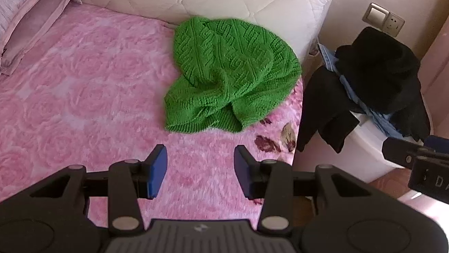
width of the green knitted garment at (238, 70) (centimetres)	32
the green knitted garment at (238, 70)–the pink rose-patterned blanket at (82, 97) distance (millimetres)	412
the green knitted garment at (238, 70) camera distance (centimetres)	65
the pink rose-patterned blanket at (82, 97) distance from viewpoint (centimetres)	63
